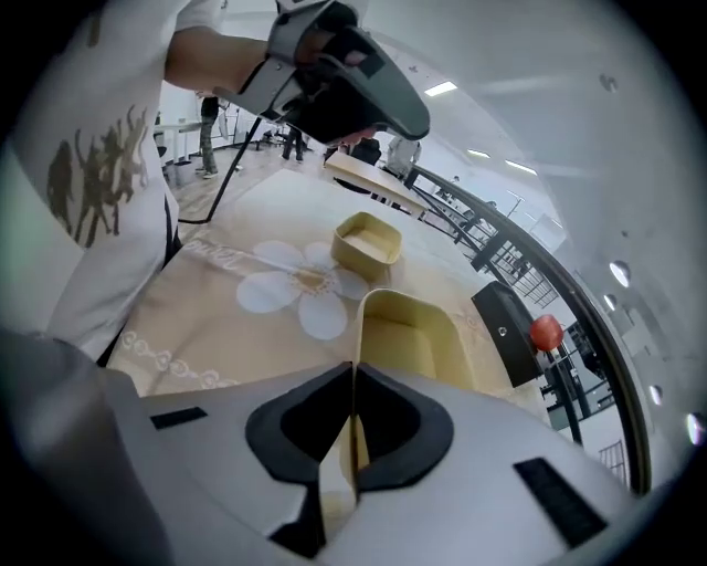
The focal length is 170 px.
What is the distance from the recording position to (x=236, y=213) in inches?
10.22

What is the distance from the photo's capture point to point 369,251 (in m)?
0.342

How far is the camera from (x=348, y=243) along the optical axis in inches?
9.97

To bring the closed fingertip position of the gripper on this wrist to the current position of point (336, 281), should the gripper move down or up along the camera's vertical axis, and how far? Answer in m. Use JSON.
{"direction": "up", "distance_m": 0.054}

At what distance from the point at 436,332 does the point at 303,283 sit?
180 millimetres

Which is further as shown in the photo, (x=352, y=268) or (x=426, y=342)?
(x=352, y=268)

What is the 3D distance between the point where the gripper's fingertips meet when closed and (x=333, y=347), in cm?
7.7

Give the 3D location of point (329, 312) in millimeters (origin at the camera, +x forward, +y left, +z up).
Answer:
(208, 34, -38)

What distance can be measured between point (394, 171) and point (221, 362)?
3.012m

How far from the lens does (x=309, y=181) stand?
0.510 meters

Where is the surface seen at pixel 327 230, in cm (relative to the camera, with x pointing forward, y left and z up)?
(33.7, 6.1, 10.8)

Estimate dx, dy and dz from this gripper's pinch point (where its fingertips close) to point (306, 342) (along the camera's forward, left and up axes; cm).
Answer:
(6.3, 4.7, -1.2)

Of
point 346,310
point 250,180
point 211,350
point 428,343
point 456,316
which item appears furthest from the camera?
point 250,180

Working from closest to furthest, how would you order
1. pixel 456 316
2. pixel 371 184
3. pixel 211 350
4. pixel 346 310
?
pixel 211 350 → pixel 346 310 → pixel 456 316 → pixel 371 184

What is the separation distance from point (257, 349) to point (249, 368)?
0.79 inches

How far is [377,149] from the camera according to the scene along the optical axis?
2239mm

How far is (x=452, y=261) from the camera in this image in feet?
1.736

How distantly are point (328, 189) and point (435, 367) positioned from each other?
22.48 inches

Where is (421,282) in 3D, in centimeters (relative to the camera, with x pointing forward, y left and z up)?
(34.7, -14.0, -0.1)

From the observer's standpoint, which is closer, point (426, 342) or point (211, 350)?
point (211, 350)

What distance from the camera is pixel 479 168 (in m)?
4.122

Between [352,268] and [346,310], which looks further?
[352,268]

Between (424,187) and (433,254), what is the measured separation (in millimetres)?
2415

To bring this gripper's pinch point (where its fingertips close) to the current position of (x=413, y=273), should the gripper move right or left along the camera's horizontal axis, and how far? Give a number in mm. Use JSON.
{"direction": "right", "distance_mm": 134}

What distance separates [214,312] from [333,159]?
1.324m

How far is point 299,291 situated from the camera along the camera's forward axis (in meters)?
0.210

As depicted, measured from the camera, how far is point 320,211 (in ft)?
1.257
